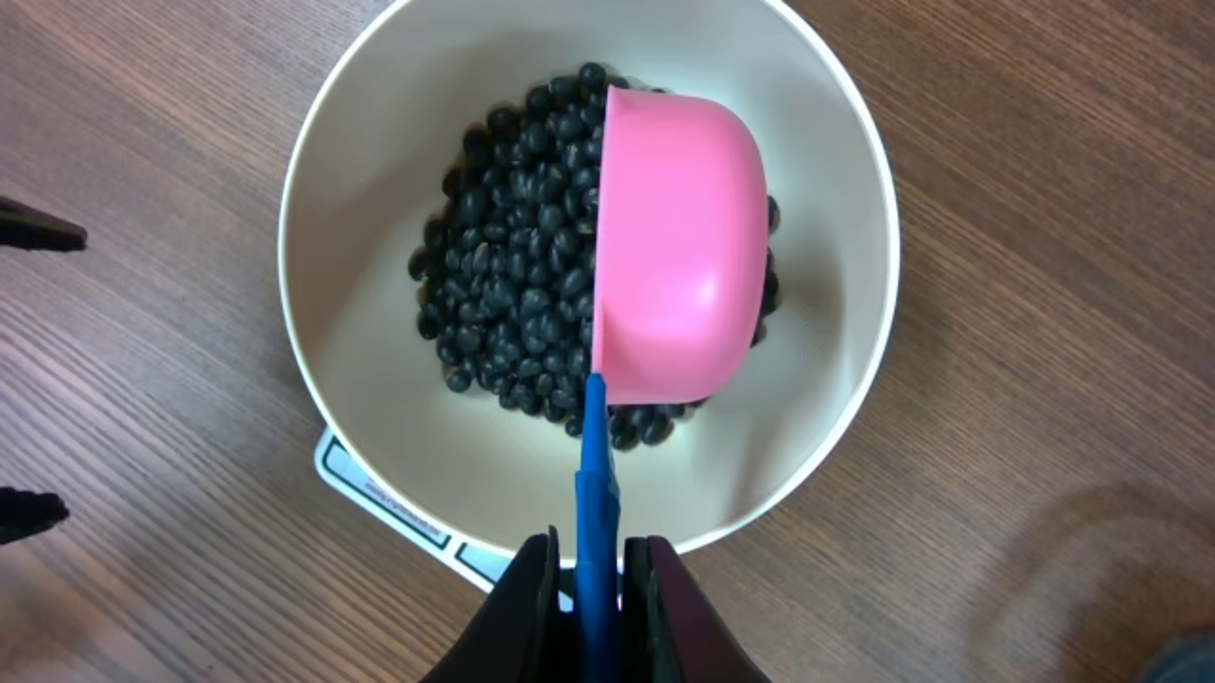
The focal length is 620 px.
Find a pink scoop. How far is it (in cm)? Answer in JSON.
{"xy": [680, 249], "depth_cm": 14.2}
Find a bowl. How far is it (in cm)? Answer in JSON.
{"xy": [448, 57], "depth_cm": 18.7}
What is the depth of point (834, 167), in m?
0.168
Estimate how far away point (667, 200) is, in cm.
14.4
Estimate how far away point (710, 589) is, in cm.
27.5
